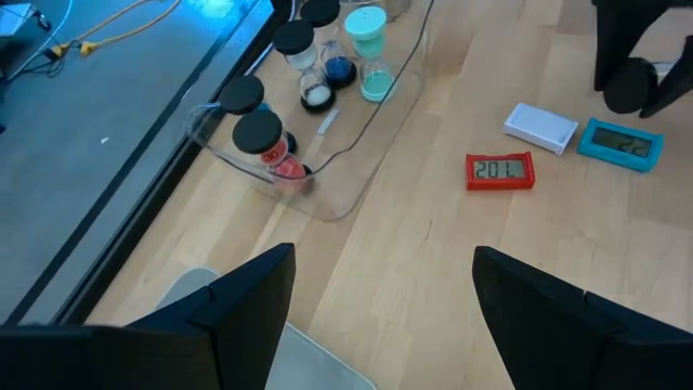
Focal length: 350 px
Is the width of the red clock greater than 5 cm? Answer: no
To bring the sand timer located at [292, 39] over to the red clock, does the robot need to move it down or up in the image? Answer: down
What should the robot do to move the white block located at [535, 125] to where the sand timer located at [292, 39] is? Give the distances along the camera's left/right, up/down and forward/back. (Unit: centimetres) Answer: left 25 cm, up 9 cm and forward 1 cm
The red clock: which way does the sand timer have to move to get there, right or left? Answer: right
